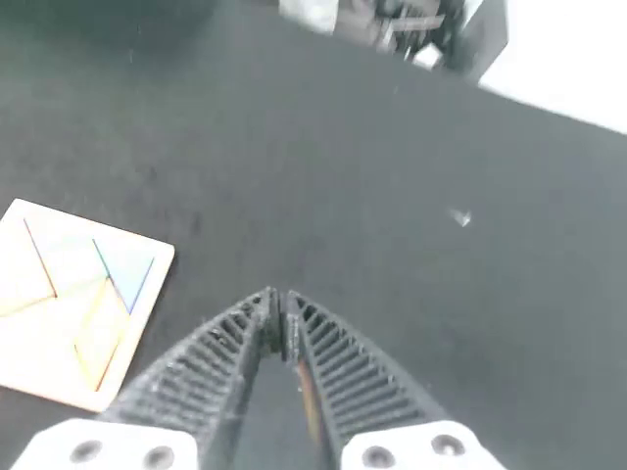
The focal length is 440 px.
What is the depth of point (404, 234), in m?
0.38
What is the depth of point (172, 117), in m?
0.39
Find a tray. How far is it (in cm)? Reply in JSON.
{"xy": [99, 235], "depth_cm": 32.9}
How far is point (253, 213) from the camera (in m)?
0.36
